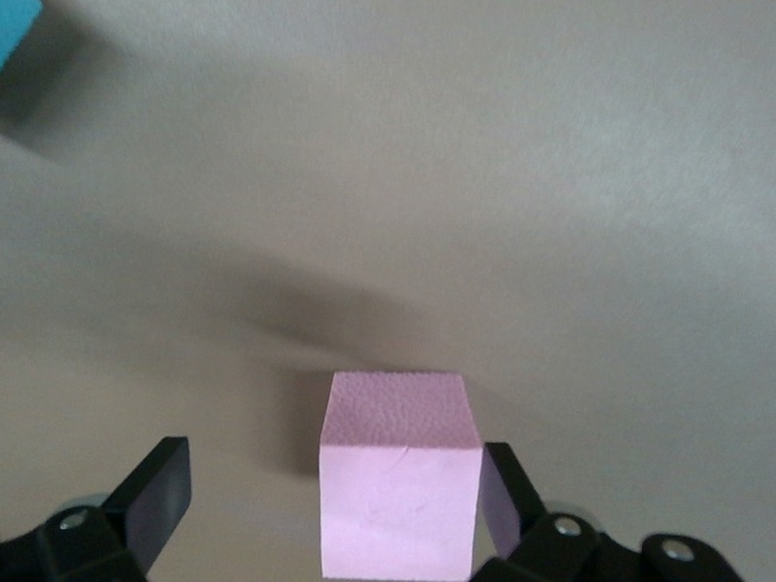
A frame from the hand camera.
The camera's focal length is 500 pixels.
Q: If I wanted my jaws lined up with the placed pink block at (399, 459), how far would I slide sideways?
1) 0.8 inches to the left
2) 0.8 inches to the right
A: 2)
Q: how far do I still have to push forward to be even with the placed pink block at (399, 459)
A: 0.5 inches
